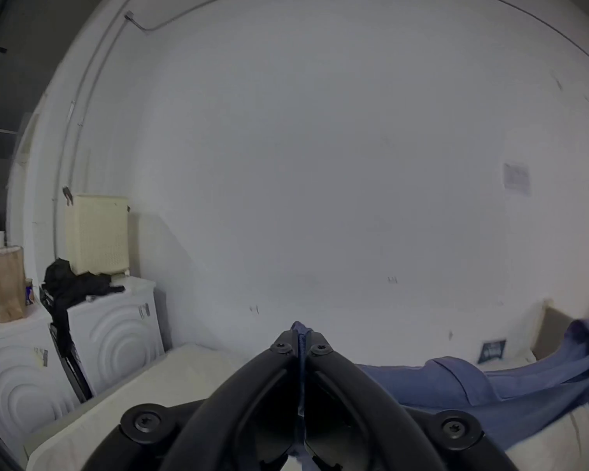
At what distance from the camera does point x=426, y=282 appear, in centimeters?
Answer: 84.4 cm
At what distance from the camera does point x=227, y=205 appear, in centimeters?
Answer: 106.3 cm
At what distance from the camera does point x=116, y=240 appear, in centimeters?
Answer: 103.7 cm
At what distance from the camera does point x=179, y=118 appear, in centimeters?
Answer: 113.7 cm
